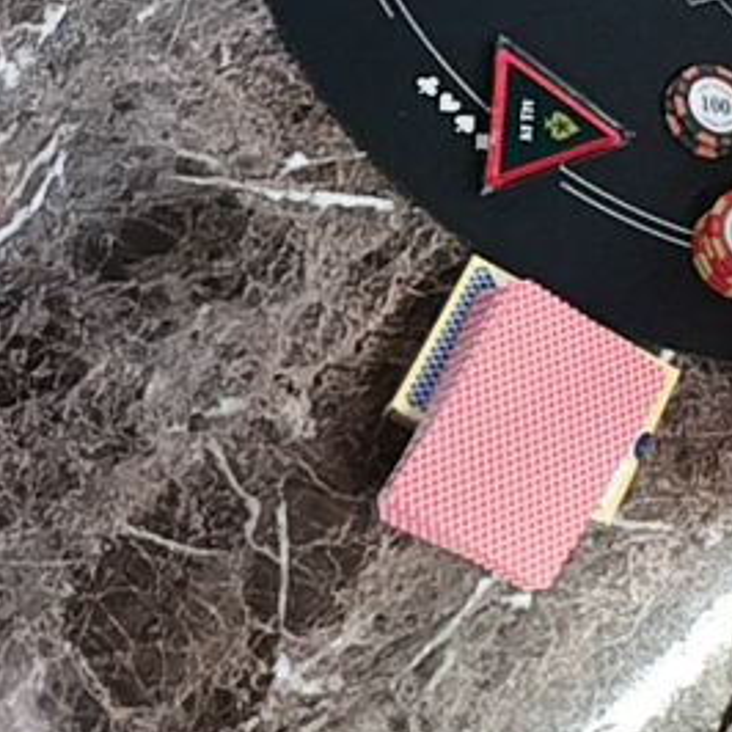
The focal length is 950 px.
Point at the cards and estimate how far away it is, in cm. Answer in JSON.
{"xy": [532, 438], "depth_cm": 30.6}
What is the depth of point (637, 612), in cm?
32.3
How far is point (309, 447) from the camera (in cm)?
33.7
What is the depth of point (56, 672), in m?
0.306
